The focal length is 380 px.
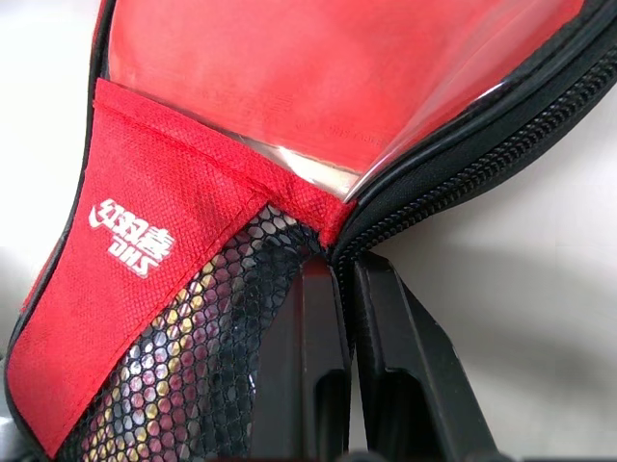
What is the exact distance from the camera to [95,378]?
120mm

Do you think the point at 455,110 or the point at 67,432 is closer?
the point at 455,110

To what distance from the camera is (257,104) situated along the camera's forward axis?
0.402 ft

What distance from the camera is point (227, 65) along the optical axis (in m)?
0.129

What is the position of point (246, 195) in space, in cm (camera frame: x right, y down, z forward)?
(-1.6, -1.0, 10.6)

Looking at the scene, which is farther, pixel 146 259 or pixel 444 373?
pixel 146 259

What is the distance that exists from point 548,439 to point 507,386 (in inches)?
0.58

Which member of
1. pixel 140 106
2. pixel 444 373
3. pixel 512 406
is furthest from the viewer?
pixel 140 106

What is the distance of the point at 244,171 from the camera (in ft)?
0.349

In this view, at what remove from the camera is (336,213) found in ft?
0.294

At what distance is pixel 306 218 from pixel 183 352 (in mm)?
52

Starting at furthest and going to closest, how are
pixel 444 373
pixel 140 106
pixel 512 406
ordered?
1. pixel 140 106
2. pixel 512 406
3. pixel 444 373

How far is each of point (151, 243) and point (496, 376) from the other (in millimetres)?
104

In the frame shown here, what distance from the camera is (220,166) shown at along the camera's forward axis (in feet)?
0.365

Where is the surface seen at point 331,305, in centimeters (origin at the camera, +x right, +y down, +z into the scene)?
(0.5, 1.4, 7.1)

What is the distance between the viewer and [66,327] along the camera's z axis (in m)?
0.130

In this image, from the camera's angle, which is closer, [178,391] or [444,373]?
[444,373]

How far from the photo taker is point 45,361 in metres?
0.134

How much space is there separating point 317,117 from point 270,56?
0.028 m

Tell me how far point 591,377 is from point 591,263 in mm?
28

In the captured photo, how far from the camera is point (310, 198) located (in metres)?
0.097

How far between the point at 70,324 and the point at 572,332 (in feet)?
0.494

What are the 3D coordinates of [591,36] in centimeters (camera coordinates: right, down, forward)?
(5.4, -3.6, 6.9)
